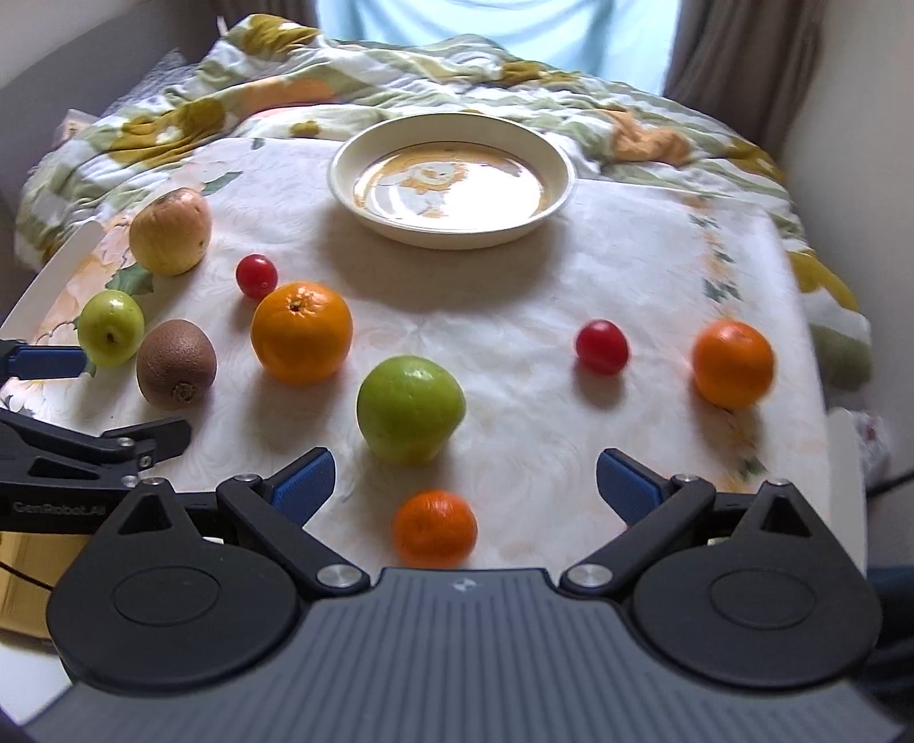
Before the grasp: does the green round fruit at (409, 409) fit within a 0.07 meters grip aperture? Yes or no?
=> Yes.
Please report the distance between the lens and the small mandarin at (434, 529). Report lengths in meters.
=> 0.161 meters.
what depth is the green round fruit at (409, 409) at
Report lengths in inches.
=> 7.0 inches.
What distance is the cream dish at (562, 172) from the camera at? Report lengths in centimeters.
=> 31.9 centimeters.
